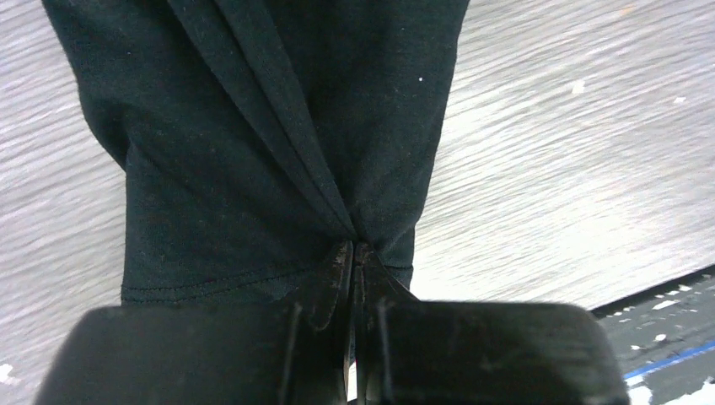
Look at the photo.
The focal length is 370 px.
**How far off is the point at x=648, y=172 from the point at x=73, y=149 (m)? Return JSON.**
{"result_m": 0.234}

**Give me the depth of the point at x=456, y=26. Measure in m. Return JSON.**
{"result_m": 0.123}

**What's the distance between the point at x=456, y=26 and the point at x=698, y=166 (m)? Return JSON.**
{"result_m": 0.142}

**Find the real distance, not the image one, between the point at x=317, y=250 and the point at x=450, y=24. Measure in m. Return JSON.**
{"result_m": 0.097}

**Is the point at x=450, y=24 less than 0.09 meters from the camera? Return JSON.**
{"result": false}

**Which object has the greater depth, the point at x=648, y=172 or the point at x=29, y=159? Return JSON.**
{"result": "point at x=648, y=172"}

